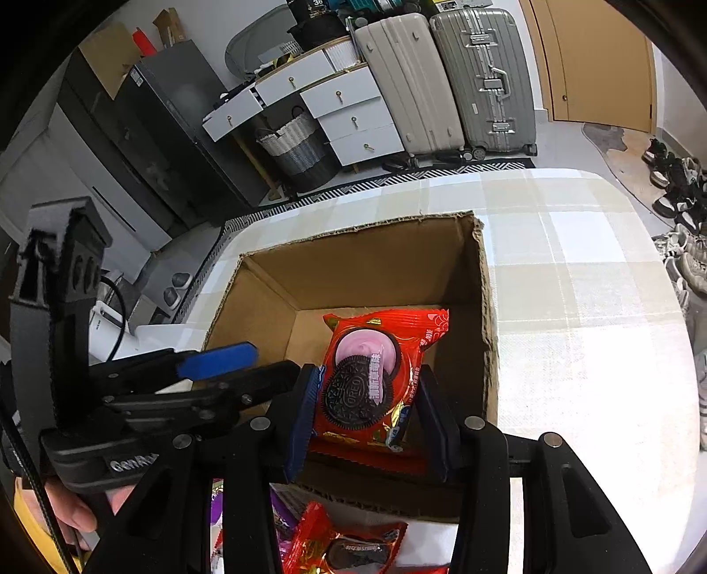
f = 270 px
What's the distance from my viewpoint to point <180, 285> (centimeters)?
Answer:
Close to 176.2cm.
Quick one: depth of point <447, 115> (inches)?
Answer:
The depth is 37.9in.
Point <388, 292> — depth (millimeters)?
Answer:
Depth: 242mm.
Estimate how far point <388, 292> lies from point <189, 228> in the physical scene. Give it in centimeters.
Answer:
It's about 296.3cm.
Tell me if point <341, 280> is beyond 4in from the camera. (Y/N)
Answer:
Y
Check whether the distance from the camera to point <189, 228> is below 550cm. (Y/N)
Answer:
Y
